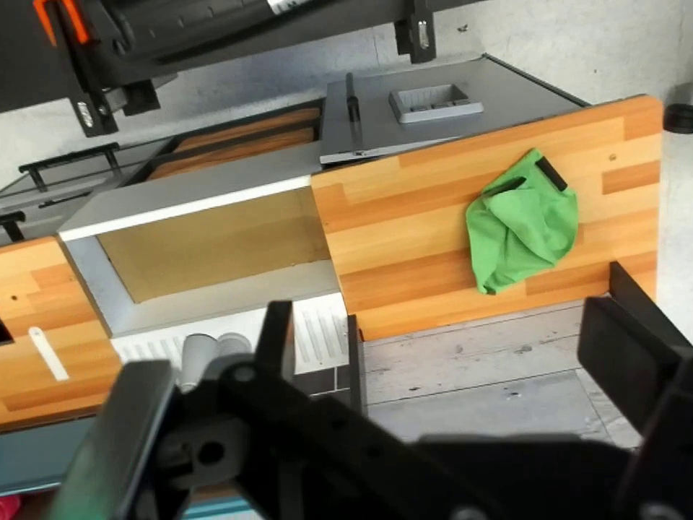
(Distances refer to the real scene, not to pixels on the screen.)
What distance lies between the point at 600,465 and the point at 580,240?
0.630m

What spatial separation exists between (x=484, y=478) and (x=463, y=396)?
1.812ft

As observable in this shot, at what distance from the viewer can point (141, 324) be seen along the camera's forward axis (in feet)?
2.558

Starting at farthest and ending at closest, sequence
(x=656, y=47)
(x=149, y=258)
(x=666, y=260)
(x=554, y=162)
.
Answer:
1. (x=666, y=260)
2. (x=656, y=47)
3. (x=149, y=258)
4. (x=554, y=162)

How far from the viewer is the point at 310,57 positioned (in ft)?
3.701

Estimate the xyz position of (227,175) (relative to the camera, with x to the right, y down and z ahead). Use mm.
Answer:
(-169, -119, 752)

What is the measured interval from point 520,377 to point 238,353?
351 mm

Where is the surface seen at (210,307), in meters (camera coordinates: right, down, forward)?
(-0.197, 0.068, 0.767)

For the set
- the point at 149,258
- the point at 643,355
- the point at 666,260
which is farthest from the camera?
the point at 666,260

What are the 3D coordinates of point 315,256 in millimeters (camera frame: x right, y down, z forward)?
(-45, -6, 786)

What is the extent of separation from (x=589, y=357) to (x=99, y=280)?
742mm

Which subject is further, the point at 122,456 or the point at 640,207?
the point at 640,207

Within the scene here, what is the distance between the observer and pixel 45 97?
461mm

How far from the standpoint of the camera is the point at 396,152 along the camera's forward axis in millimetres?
638

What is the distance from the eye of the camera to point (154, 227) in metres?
0.759

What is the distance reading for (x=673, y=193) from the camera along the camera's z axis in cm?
124.6

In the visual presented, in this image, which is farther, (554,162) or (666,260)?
(666,260)

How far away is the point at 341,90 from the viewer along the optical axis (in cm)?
102.7

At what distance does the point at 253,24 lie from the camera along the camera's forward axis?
1.310 ft

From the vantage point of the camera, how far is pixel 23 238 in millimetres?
738

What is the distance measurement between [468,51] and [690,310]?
91.2 centimetres

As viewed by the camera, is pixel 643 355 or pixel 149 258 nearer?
pixel 643 355

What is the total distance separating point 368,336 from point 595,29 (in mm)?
842
